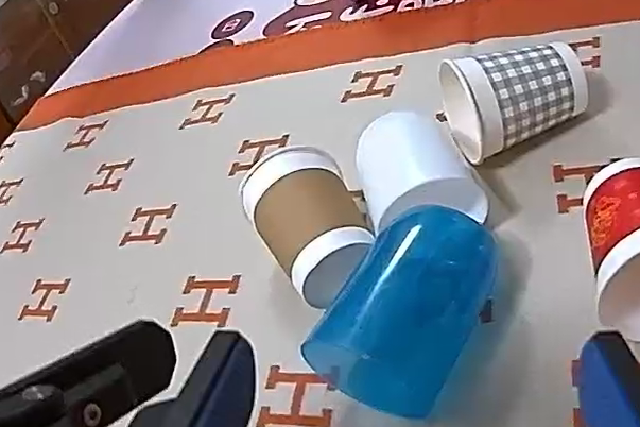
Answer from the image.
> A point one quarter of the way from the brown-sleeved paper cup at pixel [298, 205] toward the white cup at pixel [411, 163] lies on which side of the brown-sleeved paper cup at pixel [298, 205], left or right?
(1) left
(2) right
2
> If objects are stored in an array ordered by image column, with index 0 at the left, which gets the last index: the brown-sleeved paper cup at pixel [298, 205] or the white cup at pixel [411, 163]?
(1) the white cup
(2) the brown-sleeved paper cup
1
